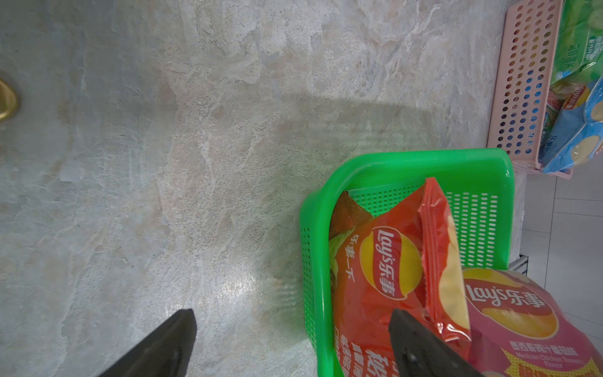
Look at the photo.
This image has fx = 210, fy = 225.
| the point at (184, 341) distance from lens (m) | 0.086 |
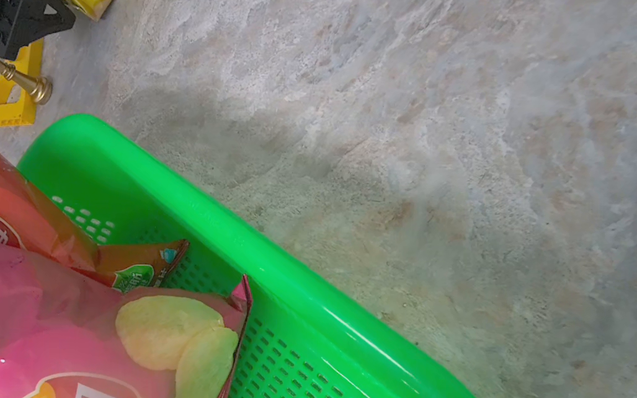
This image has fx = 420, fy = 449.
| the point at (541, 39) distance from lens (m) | 0.282 |
